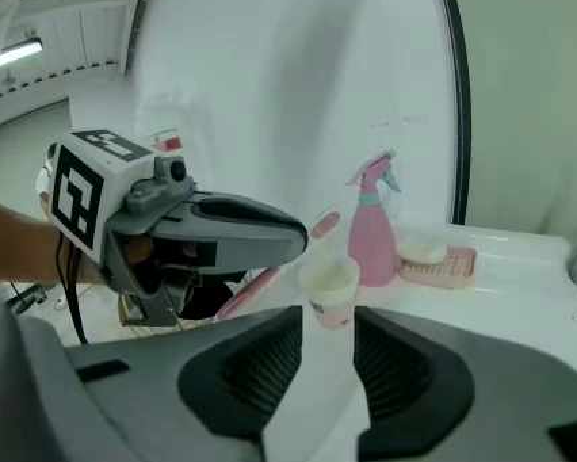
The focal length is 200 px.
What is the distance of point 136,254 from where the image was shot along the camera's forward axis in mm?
133

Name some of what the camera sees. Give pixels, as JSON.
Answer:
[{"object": "toothbrush", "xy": [251, 290]}]

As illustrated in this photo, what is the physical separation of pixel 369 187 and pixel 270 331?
24.2cm

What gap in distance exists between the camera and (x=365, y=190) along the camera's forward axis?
0.271 meters

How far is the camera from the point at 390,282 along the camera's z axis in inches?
12.30

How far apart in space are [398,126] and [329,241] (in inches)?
11.16

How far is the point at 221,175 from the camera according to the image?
0.946 metres

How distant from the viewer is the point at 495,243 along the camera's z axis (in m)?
0.245

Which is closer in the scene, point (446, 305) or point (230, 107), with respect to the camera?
point (446, 305)

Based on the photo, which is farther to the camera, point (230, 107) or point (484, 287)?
point (230, 107)

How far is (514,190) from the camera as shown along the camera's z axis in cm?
27.5

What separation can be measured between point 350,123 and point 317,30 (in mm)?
229

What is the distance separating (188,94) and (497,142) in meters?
1.290

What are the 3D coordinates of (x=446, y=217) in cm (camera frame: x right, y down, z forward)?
(29.7, -1.9, 31.8)

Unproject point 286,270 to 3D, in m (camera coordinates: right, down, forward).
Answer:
(-0.004, 0.073, 0.381)

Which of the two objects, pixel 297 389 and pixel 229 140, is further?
pixel 229 140

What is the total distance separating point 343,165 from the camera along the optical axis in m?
0.437

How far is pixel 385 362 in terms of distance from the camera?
0.079 meters
